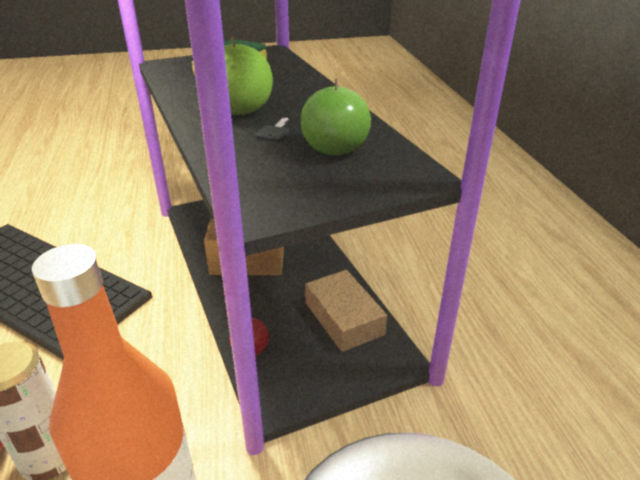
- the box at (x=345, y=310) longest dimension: 9.5 centimetres
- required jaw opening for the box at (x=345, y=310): 6.5 centimetres
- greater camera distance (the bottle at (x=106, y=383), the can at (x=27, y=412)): the can
